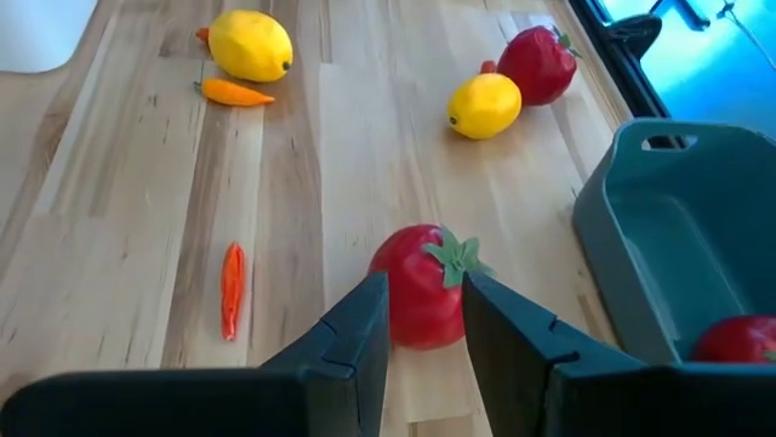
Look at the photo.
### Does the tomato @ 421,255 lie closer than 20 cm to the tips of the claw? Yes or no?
yes

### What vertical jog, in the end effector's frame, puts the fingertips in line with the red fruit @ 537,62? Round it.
6 cm up

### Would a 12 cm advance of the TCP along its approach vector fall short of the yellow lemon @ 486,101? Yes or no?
yes

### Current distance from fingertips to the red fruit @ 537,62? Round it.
about 29 cm

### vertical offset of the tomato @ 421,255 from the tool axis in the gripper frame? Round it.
3 cm down

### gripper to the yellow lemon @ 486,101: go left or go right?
right

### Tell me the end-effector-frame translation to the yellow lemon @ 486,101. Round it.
6 cm to the right, 3 cm up and 22 cm forward

